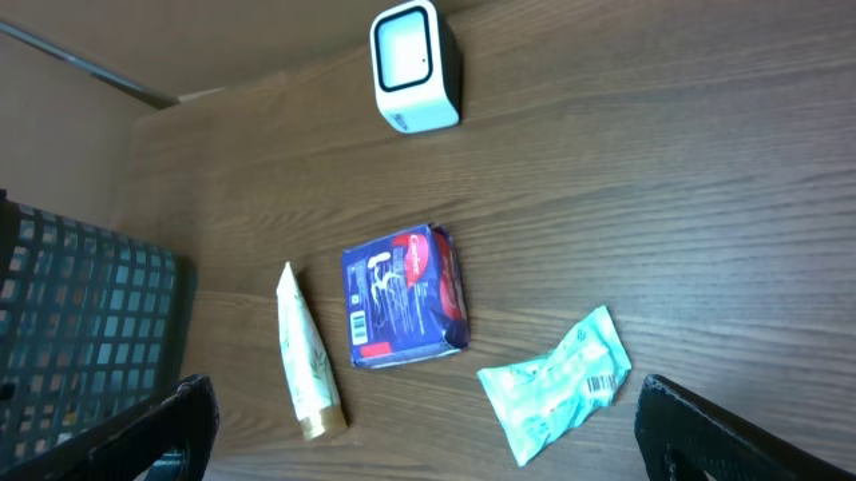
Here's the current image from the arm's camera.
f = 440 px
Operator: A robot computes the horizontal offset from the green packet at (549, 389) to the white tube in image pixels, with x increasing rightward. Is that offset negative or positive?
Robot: negative
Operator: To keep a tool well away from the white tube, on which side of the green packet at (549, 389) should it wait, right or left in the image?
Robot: right
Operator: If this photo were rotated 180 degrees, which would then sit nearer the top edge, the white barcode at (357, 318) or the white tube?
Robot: the white tube
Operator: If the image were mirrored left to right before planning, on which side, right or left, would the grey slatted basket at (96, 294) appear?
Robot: right
